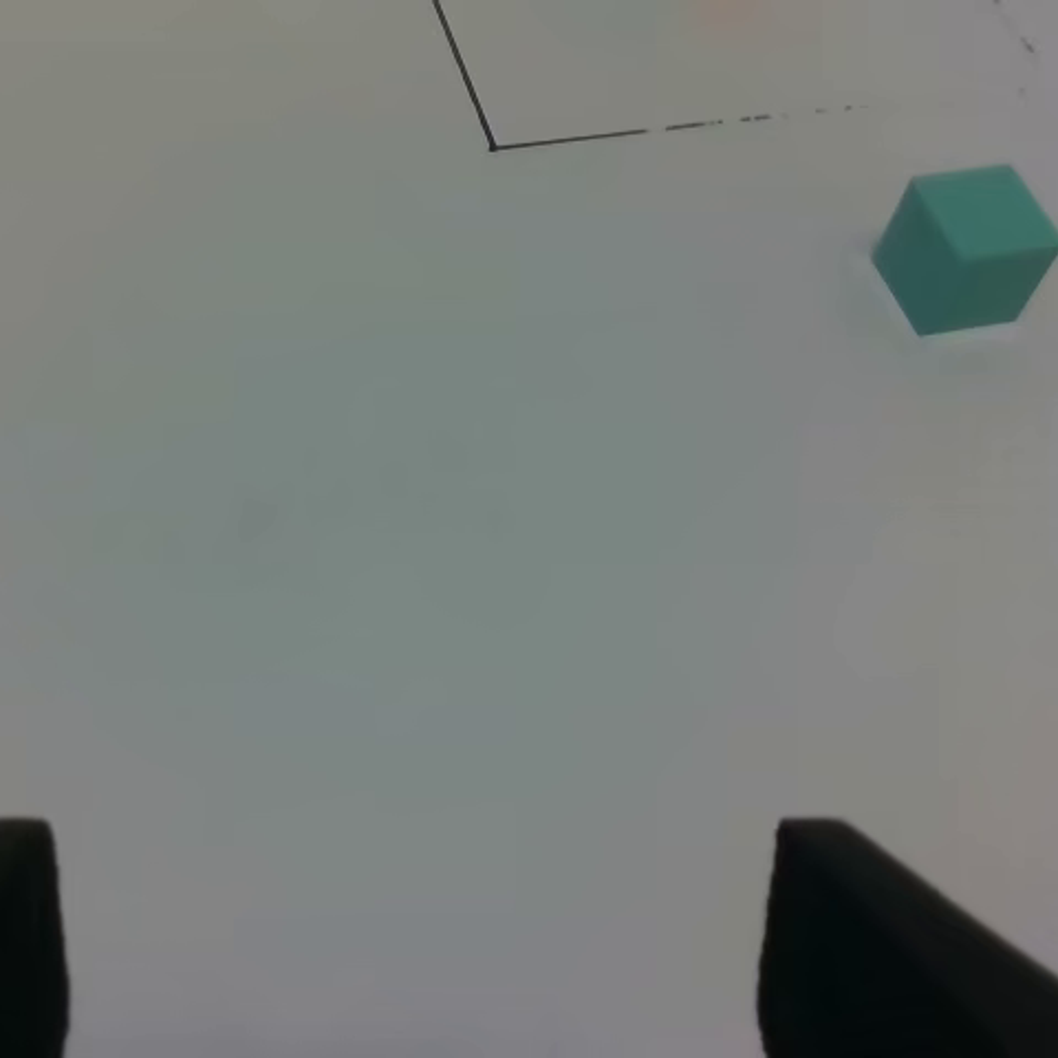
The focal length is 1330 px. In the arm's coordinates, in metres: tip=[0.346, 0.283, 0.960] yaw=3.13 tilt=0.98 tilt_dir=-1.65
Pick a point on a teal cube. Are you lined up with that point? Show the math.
Teal cube: pixel (968, 247)
Where the gripper would land if lowered vertically: below the image
Error right in the image: about 0.217 m
Error up in the image: about 0.292 m
Image right, in the arm's axes = (cos(yaw), sin(yaw)) = (cos(3.13), sin(3.13)) = (-1.000, 0.012)
Image up, in the arm's axes = (-sin(yaw), cos(yaw)) = (-0.012, -1.000)
Move = error right * image right + error up * image up = 0.217 * (-1.000, 0.012) + 0.292 * (-0.012, -1.000) = (-0.221, -0.289) m
Target = tip + move = (0.346, 0.283) + (-0.221, -0.289) = (0.125, -0.006) m
Distance to move = sqrt((-0.221)^2 + (-0.289)^2) = 0.364 m
Lined up (within 0.02 m)? 0.364 >= 0.02, so no
